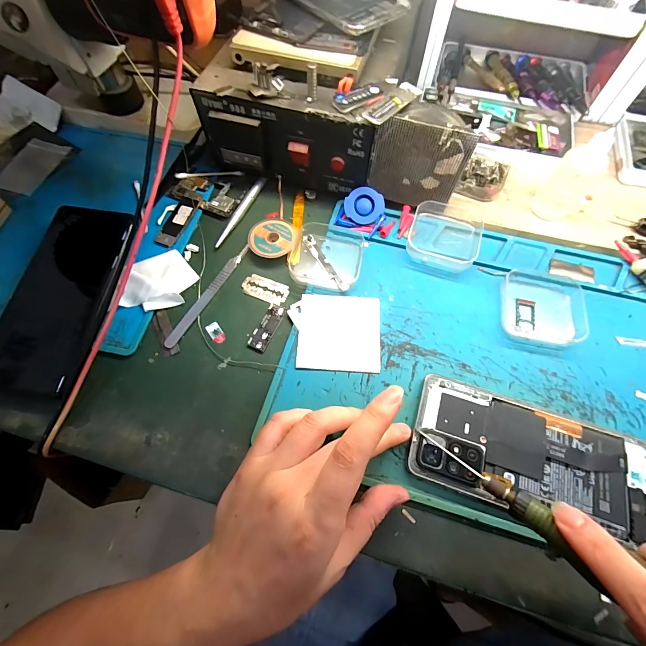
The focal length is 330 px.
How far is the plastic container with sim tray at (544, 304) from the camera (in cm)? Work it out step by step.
Endpoints: (500, 310), (586, 310)
Physical size ≈ 7.3 cm
Size in the image = 586 - 500 = 86 px
Depth = focal length × physical size / size in the image = 330 × 7.3 / 86 = 28.0 cm
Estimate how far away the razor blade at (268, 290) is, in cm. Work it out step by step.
Endpoints: (243, 281), (287, 298)
Physical size ≈ 4.3 cm
Size in the image = √((287 - 243)² + (298 - 281)²) = 47 px
Depth = focal length × physical size / size in the image = 330 × 4.3 / 47 = 30.2 cm
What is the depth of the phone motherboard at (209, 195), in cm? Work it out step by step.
Endpoints: (178, 180), (236, 207)
Physical size ≈ 6.5 cm
Size in the image = √((236 - 178)² + (207 - 180)²) = 64 px
Depth = focal length × physical size / size in the image = 330 × 6.5 / 64 = 33.5 cm
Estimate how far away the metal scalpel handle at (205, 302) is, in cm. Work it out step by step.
Endpoints: (247, 245), (166, 348)
Physical size ≈ 11.7 cm
Size in the image = √((247 - 166)² + (348 - 245)²) = 131 px
Depth = focal length × physical size / size in the image = 330 × 11.7 / 131 = 29.5 cm
